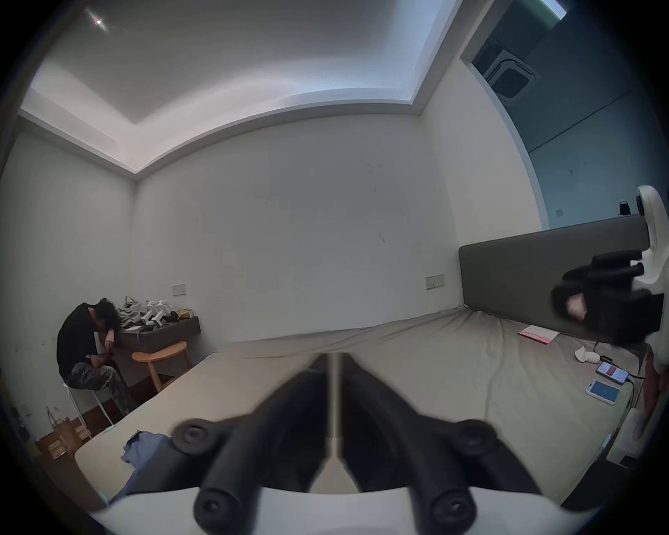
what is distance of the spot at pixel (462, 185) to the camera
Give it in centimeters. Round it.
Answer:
126cm
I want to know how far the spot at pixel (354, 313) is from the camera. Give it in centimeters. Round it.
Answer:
145cm
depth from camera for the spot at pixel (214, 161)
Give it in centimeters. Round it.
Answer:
144cm
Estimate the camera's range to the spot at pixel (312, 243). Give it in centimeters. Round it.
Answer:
145cm
